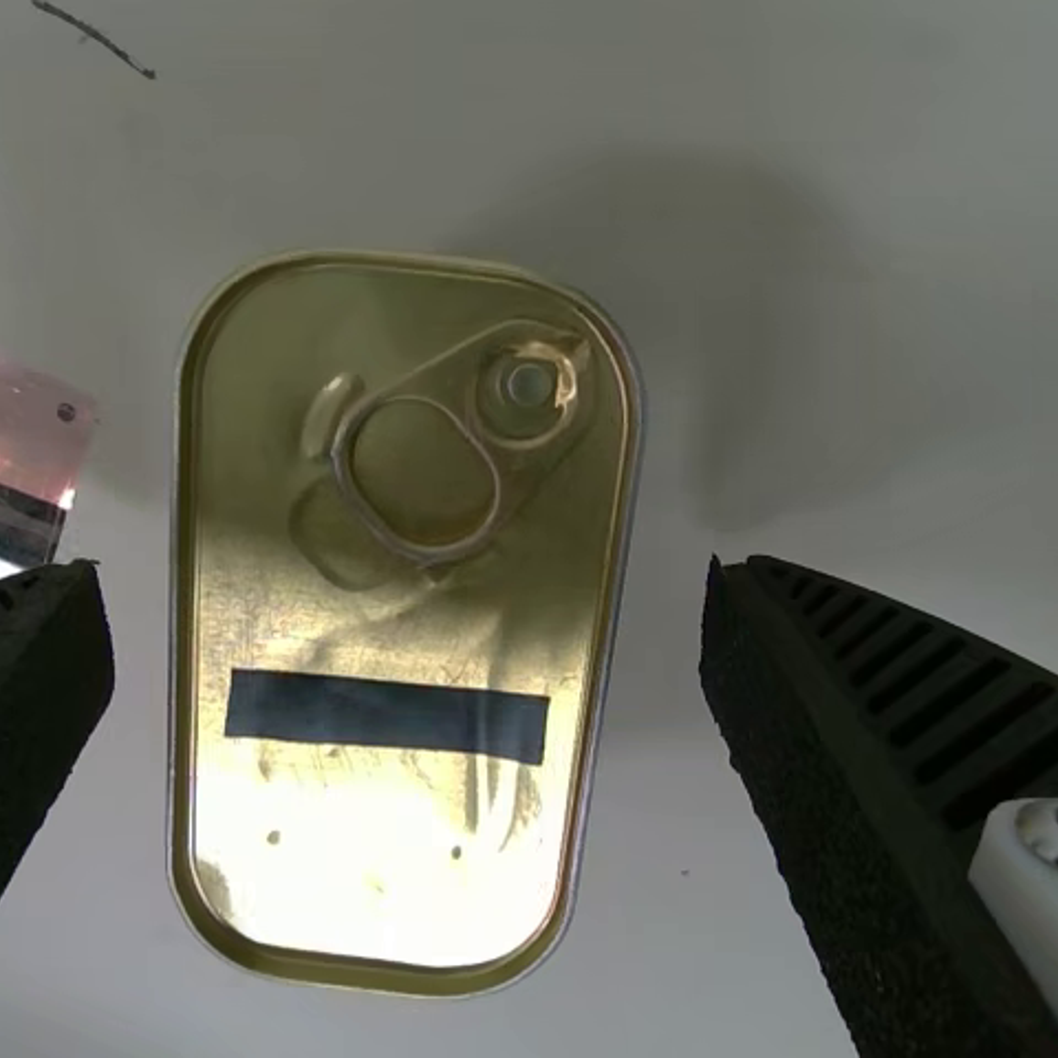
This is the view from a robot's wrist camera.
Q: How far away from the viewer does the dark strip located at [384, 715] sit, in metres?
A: approx. 0.115 m
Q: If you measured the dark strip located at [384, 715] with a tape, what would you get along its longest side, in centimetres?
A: approx. 4.2 cm
